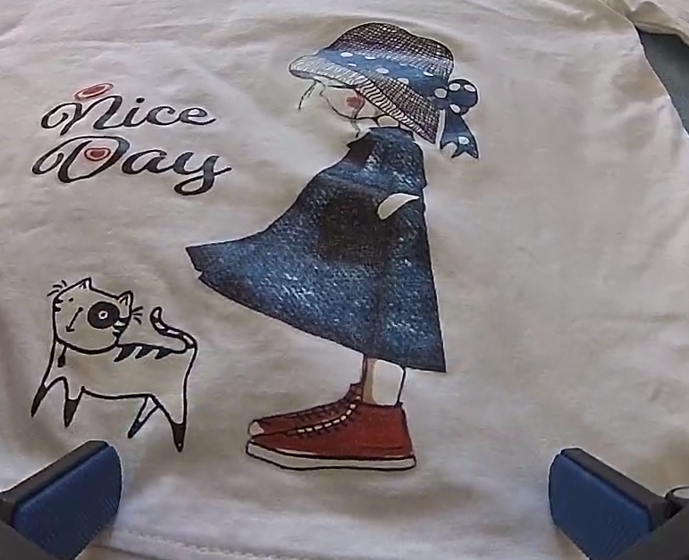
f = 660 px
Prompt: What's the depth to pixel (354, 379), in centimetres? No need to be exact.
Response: 16

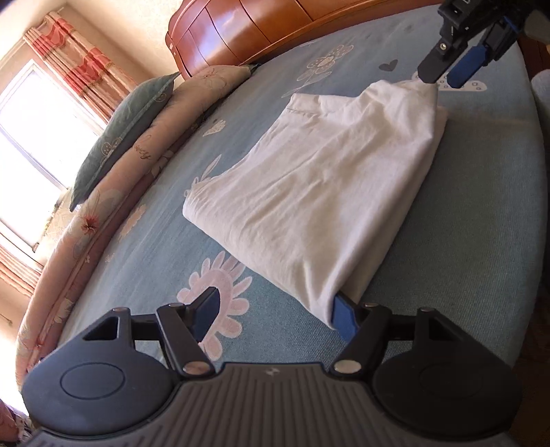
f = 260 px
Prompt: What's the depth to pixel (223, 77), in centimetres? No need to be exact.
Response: 94

